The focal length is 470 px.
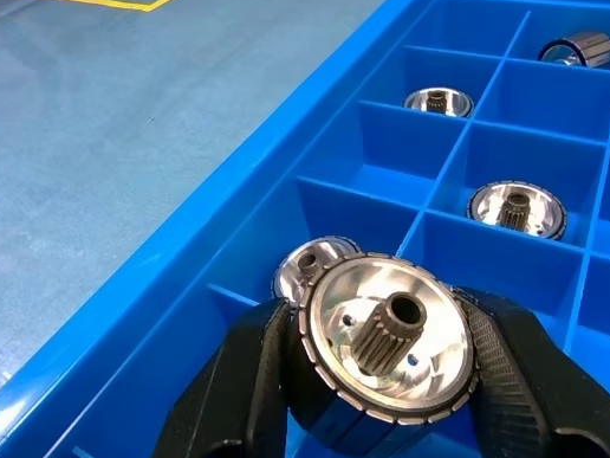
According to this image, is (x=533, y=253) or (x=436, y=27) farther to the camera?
(x=436, y=27)

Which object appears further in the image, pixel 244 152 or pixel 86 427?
pixel 244 152

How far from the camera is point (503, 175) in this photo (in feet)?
0.628

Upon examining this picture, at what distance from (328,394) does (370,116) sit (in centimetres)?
14.8

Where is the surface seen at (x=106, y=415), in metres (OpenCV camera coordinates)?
(-0.048, 0.045, 0.112)

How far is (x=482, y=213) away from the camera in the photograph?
0.178 meters

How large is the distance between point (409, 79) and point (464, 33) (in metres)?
0.050

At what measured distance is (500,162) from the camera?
18.9 cm

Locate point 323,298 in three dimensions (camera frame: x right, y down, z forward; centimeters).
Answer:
(0.4, 1.3, 8.9)

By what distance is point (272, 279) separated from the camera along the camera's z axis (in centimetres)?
16.3

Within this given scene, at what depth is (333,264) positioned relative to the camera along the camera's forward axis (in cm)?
9.6

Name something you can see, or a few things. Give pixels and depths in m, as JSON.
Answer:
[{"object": "roller", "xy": [381, 363], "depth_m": 0.082}]

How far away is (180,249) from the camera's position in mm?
126

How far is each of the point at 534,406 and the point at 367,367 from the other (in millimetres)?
29

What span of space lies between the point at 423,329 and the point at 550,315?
0.098 meters

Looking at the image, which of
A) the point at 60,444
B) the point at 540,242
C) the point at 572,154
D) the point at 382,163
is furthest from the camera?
the point at 382,163

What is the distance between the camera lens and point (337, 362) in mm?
80

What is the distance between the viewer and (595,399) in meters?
0.063
